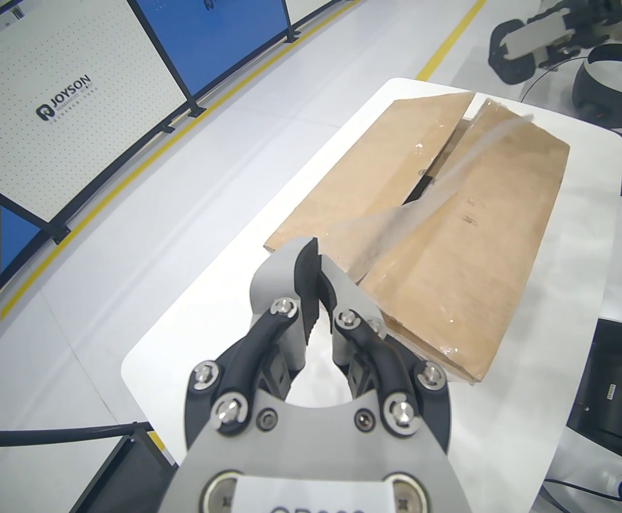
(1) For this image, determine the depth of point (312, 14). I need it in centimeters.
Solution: roughly 240.9 centimeters
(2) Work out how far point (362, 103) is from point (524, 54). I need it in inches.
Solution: roughly 68.8 inches
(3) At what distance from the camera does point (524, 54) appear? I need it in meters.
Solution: roughly 0.178 meters
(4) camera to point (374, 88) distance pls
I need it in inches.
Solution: roughly 67.1 inches
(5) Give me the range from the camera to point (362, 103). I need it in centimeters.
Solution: roughly 164.9 centimeters
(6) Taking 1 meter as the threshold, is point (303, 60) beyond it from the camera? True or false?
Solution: true
